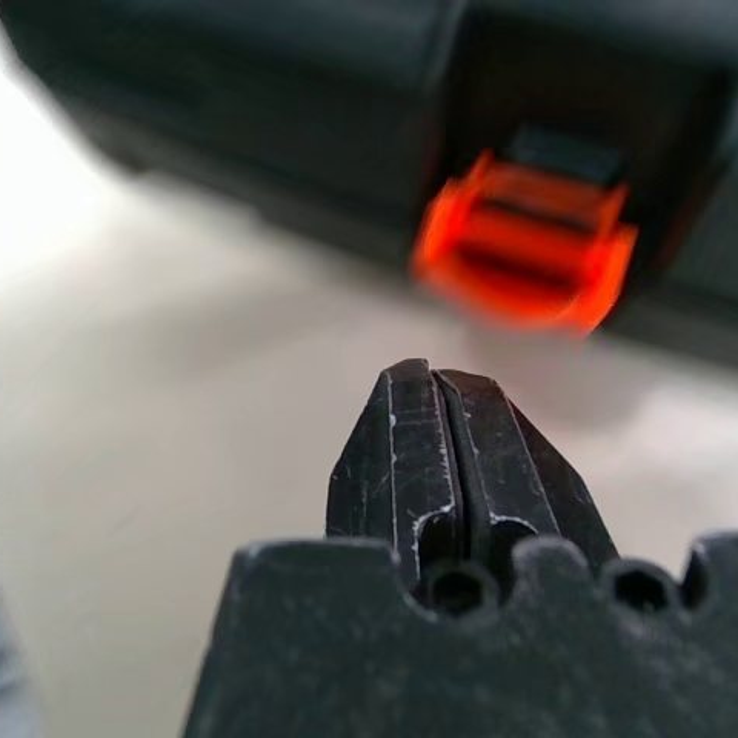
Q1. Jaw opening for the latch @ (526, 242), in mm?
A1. I'd estimate 29 mm.

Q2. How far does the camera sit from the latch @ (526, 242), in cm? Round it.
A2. Close to 9 cm.

